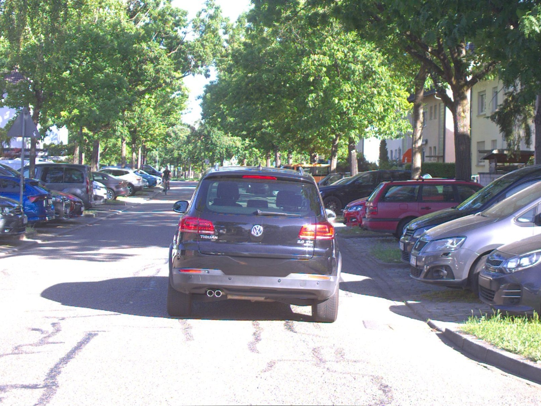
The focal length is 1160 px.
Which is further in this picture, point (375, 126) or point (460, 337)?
point (375, 126)

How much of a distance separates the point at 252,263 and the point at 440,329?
9.15ft

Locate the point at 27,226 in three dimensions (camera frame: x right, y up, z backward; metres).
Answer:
(-5.17, -0.51, -24.72)

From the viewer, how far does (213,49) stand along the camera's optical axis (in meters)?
57.6

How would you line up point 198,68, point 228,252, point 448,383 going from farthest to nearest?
point 198,68 → point 228,252 → point 448,383

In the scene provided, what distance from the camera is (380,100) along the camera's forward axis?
53.1 metres

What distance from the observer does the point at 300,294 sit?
1140 cm

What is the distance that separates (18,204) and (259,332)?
45.8 feet

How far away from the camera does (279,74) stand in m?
56.9

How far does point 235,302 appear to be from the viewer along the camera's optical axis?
38.2 feet

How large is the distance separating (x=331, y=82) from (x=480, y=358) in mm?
48246

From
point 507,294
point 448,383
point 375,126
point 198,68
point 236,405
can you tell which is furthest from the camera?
point 198,68

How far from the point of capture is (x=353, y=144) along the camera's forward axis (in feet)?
214

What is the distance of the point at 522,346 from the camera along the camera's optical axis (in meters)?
10.6

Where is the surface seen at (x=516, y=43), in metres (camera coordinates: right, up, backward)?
(4.46, 2.88, -21.04)

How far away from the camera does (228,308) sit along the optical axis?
11.9 m

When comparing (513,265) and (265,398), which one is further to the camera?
(513,265)

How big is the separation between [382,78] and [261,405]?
2036 inches

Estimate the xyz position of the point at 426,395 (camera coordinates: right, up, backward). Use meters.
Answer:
(1.14, -1.39, -8.44)

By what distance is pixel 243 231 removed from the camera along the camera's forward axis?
37.4ft

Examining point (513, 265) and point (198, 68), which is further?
point (198, 68)

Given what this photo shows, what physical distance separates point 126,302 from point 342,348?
411 cm

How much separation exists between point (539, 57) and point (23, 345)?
39.5ft
